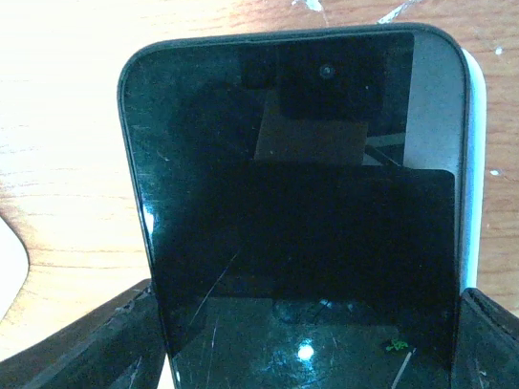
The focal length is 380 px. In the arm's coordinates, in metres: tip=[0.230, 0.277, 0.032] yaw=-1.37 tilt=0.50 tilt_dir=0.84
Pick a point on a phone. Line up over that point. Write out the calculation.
Phone: at (307, 164)
Spot straight below the gripper: (311, 300)
Error right in the image ~ 0.004 m
Error up in the image ~ 0.036 m
Image right, in the arm's axes = (cos(yaw), sin(yaw)) = (cos(-1.37), sin(-1.37)) = (0.199, -0.980)
Image up, in the arm's axes = (-sin(yaw), cos(yaw)) = (0.980, 0.199)
Move = error right * image right + error up * image up = 0.004 * (0.199, -0.980) + 0.036 * (0.980, 0.199) = (0.036, 0.003) m
Target = tip + move = (0.230, 0.277) + (0.036, 0.003) = (0.266, 0.280) m
Length of the move = sqrt(0.036**2 + 0.003**2) = 0.036 m
Lined up before the move (within 0.02 m)? 0.036 >= 0.02, so no
